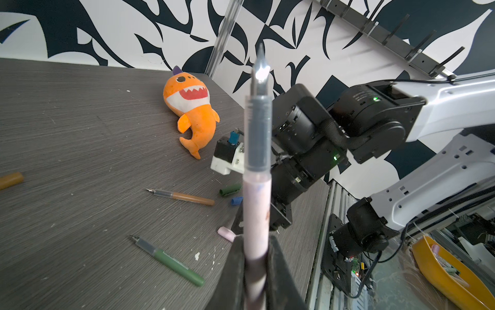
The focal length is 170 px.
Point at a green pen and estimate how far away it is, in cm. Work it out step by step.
Pixel: (153, 251)
Edge pixels: (132, 235), (202, 285)
Size in the image = √((202 − 132)² + (285 − 235)²) = 86 px
Physical size ≈ 12.1 cm
Depth = focal length × physical size ÷ size in the image = 170 × 12.1 ÷ 86 = 23.9 cm
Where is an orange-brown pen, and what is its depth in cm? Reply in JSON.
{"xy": [160, 193], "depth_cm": 30.6}
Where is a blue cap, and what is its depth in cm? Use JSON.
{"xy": [234, 200], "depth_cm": 37.1}
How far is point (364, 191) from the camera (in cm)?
67.8
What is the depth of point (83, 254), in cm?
21.3
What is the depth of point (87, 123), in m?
0.333
